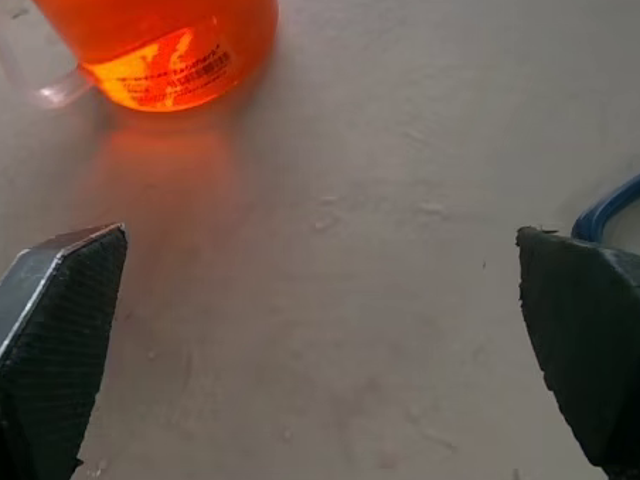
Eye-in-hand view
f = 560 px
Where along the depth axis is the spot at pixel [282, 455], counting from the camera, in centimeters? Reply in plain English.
In this image, the depth of the spot at pixel [282, 455] is roughly 16.5 centimeters.
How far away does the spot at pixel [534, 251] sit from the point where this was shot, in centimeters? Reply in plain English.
In this image, the depth of the spot at pixel [534, 251] is roughly 9.8 centimeters.
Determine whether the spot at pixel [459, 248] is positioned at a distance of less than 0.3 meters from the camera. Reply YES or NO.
YES.
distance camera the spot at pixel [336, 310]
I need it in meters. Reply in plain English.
The distance between the lens and the spot at pixel [336, 310] is 0.179 meters.
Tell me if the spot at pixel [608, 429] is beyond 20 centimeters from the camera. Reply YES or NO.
NO.
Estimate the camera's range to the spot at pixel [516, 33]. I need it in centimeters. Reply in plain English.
The distance between the lens and the spot at pixel [516, 33] is 20.9 centimeters.
